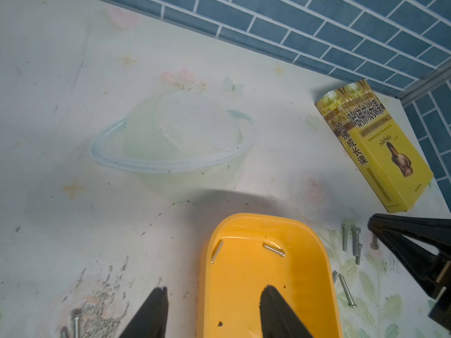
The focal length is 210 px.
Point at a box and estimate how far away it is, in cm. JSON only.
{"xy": [390, 164], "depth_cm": 43.7}
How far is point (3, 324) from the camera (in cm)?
19.2
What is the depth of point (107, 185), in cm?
26.5
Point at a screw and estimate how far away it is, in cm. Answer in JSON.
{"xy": [345, 227], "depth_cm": 38.3}
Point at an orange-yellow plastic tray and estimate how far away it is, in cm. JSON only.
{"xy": [247, 267], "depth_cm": 29.1}
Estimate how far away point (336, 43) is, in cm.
51.3
